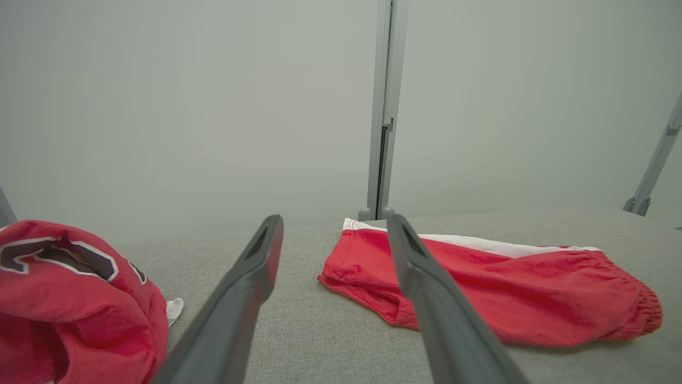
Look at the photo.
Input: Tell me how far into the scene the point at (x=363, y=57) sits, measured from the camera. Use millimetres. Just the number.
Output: 622
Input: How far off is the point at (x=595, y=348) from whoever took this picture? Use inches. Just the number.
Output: 8.9
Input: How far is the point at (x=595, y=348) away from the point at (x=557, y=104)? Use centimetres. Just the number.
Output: 77.1
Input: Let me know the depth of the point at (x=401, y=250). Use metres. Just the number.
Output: 0.088
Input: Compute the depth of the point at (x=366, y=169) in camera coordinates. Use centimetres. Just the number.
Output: 74.1
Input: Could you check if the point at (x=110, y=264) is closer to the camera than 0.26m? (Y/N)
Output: Y
